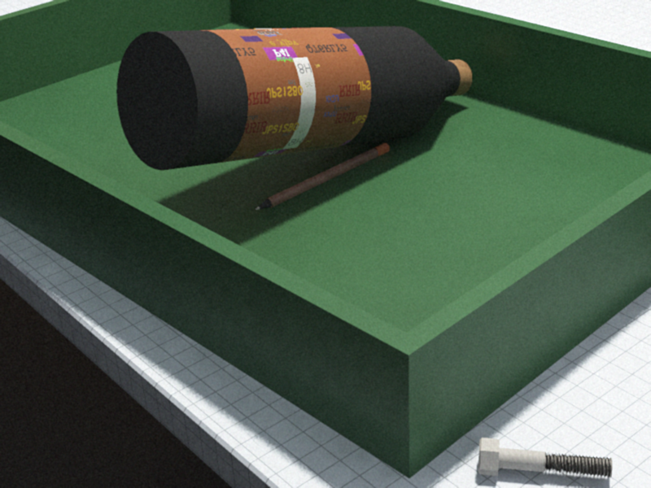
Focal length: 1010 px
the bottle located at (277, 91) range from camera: 659 mm
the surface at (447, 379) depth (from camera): 485 mm
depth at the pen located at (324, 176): 751 mm
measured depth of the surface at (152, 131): 653 mm
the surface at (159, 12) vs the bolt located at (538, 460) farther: the surface at (159, 12)
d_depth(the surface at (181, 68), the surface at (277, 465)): 118 mm
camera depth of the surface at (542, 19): 1053 mm
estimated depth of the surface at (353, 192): 740 mm
